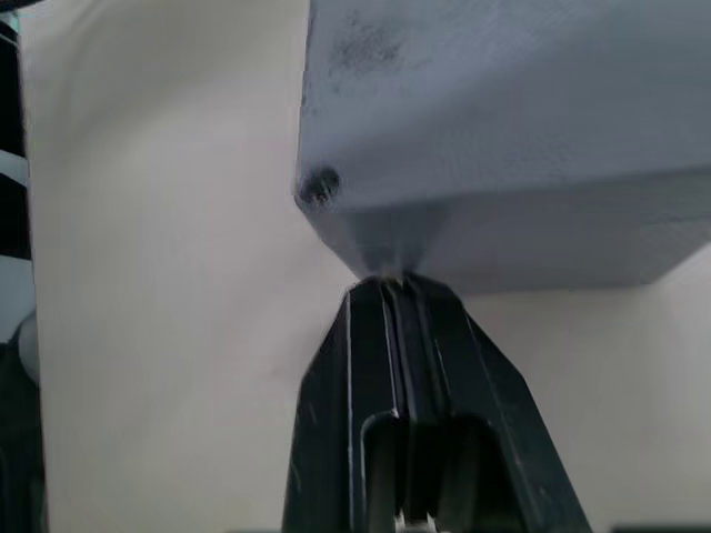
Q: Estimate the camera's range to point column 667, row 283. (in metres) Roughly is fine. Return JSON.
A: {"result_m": 0.09}
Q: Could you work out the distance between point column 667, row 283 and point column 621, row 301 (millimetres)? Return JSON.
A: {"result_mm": 11}
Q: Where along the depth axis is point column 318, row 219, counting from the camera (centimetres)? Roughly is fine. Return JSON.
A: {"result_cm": 7}
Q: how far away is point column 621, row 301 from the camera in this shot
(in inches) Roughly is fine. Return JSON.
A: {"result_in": 4}
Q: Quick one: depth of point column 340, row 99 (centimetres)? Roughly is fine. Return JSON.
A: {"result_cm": 7}
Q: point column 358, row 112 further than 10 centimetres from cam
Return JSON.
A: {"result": false}
